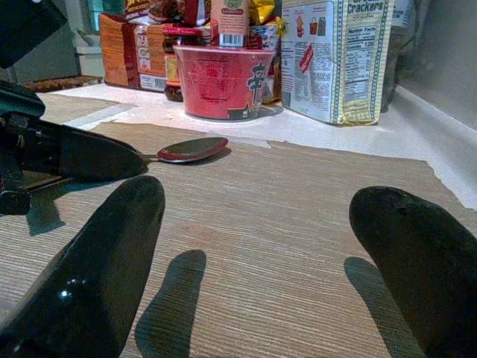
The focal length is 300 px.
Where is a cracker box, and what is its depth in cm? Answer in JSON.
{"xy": [344, 56], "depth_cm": 34.6}
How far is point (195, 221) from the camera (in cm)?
16.4
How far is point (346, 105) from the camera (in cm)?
37.3
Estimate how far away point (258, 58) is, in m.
0.35
